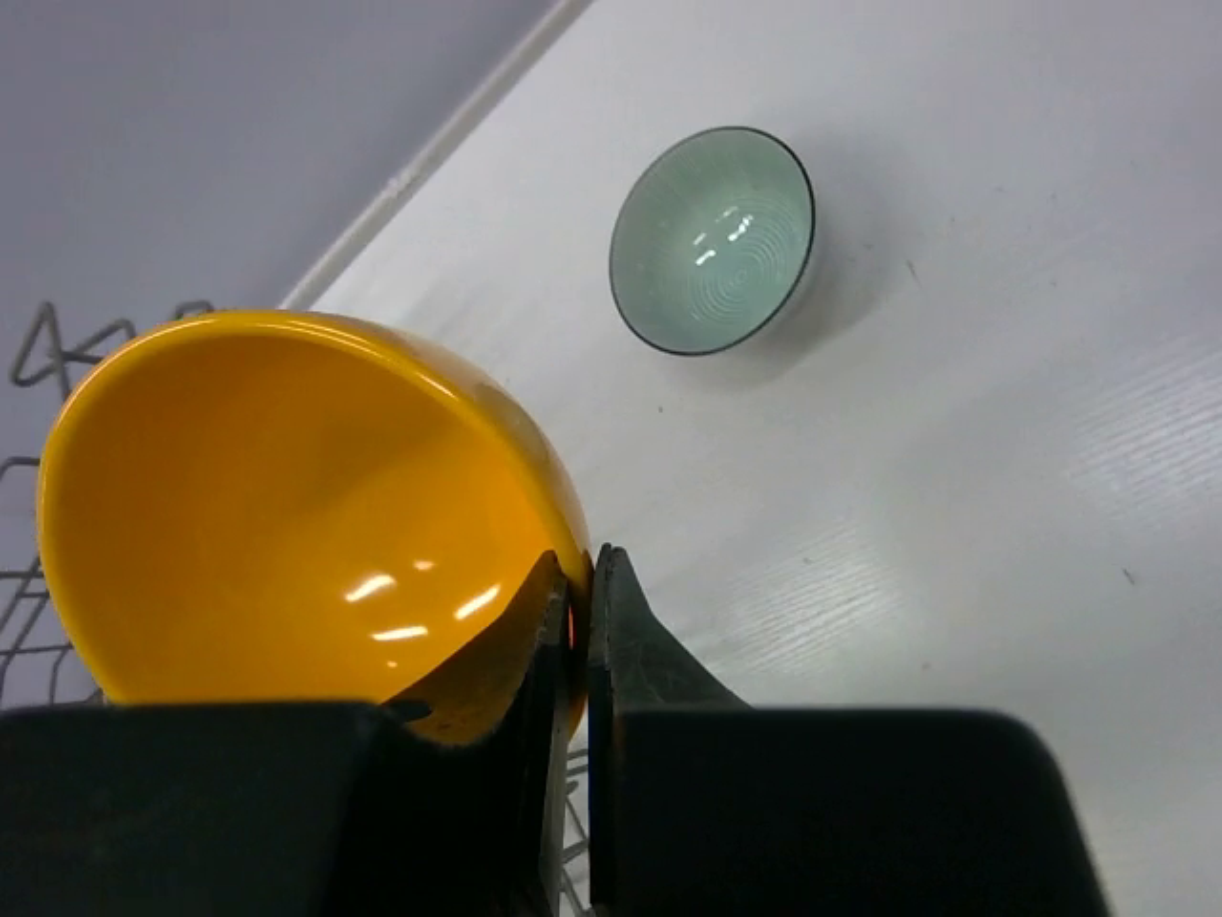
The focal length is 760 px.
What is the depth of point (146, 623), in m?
0.164
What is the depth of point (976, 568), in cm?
33.3
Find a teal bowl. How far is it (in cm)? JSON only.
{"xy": [715, 228], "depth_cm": 40.0}
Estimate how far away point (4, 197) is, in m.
0.502
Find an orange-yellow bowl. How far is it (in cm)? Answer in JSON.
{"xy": [294, 505], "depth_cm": 18.2}
